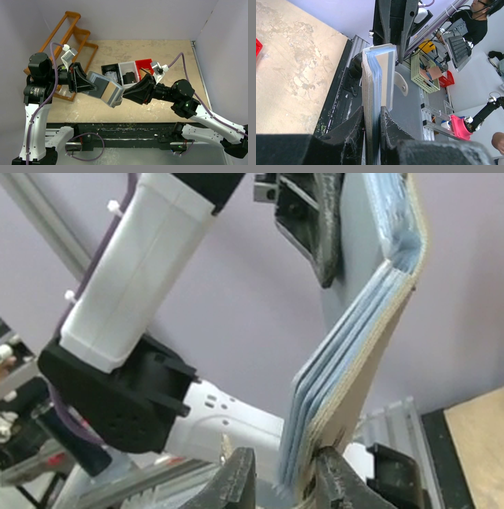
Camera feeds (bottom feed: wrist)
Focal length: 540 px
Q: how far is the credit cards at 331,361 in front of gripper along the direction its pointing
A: 21mm.
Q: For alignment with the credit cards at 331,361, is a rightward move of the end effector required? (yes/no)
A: Yes.
